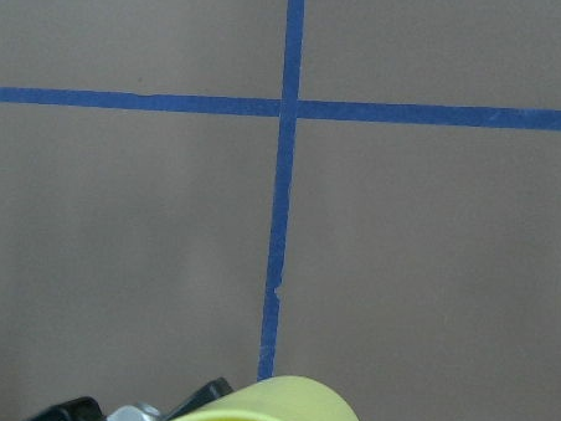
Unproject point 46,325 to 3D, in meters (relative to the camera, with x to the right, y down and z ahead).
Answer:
(-0.155, 0.077, 0.383)

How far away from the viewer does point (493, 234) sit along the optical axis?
288 mm

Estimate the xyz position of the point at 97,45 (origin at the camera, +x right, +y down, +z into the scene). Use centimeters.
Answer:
(-11.5, -10.4, 36.4)

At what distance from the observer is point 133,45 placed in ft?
1.165

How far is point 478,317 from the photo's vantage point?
292 mm

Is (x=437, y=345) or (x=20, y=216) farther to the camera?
(x=20, y=216)

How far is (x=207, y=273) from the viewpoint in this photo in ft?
1.127

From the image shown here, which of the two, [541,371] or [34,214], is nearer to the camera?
[541,371]

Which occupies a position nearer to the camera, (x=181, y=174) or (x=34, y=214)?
(x=181, y=174)

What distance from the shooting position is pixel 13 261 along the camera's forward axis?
39.1cm

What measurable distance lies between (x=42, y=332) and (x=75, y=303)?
0.033m

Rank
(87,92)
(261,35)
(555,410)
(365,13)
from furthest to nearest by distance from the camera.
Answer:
(87,92) → (261,35) → (365,13) → (555,410)

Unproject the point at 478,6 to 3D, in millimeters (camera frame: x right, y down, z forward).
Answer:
(100, -103, 288)

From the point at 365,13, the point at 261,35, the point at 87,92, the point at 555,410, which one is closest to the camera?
the point at 555,410

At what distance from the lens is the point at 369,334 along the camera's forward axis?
312 mm

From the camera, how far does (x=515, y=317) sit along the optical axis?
0.286 m

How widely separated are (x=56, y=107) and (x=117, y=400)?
0.193 m

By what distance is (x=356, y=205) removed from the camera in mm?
312

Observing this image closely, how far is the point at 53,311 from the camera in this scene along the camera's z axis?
38.1 cm

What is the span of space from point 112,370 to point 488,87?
0.280 m

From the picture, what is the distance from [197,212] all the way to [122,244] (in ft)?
0.185

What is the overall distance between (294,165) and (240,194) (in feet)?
0.122

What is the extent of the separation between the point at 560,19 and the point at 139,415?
25.9 cm
